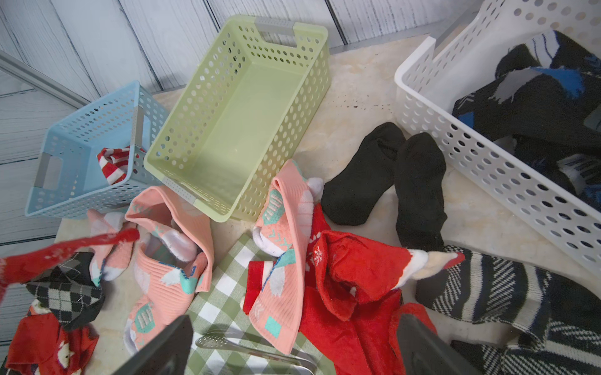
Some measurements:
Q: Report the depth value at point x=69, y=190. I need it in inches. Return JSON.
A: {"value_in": 18.8}
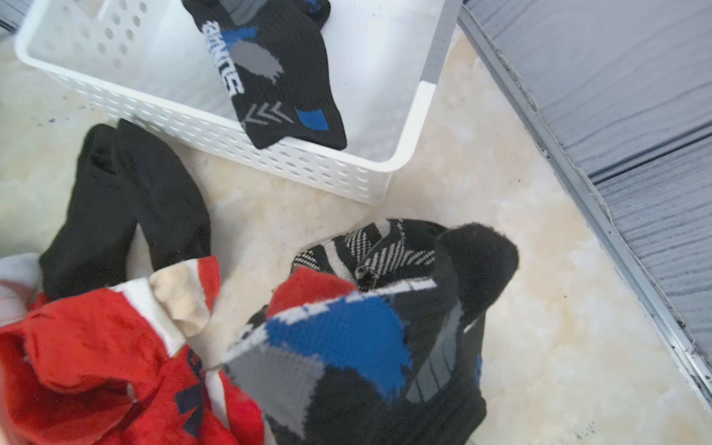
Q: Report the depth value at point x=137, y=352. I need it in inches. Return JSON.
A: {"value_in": 8.2}
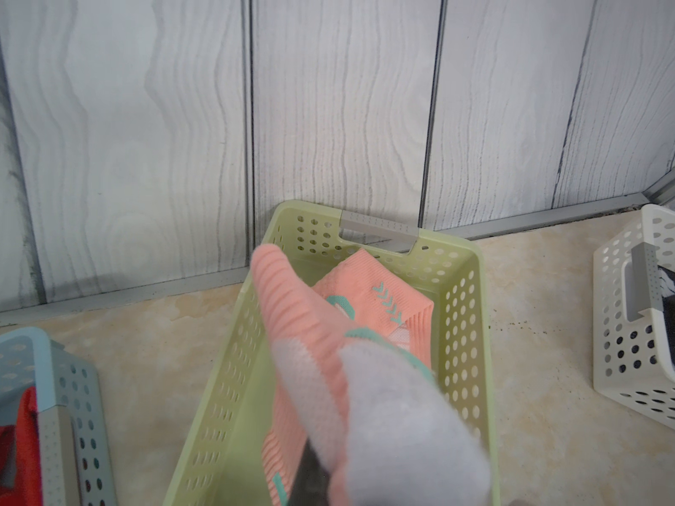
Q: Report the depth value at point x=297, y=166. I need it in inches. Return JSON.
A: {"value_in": 10.7}
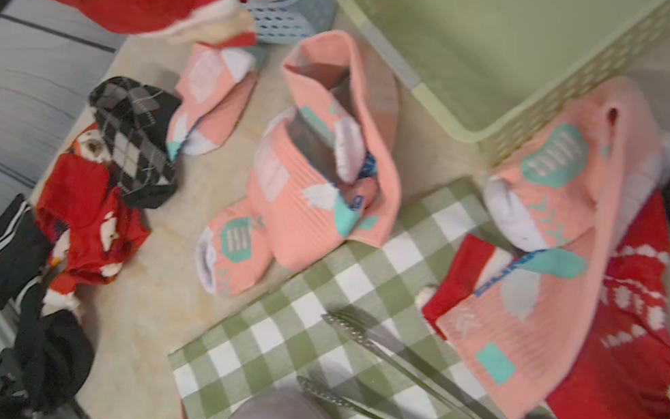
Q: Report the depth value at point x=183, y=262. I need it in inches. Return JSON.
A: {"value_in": 19.5}
